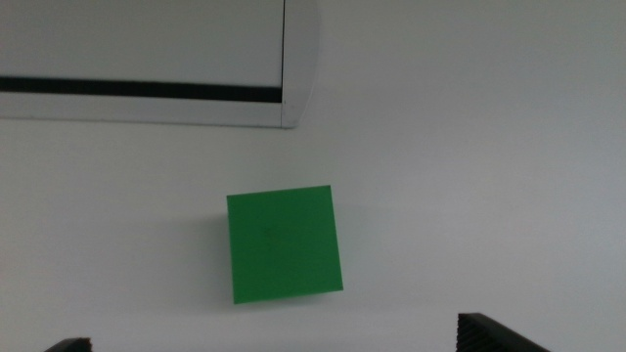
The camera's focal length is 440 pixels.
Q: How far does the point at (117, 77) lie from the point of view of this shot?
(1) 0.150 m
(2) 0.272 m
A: 2
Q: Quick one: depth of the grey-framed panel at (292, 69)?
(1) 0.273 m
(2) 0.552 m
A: 1
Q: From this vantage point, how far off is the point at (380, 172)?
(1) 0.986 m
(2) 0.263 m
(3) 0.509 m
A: 2
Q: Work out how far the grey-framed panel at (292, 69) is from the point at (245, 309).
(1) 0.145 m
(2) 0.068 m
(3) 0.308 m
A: 1
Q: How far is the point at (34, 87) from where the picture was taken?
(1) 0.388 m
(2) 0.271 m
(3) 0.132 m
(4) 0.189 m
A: 2
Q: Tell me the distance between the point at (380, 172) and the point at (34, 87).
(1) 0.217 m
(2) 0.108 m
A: 1
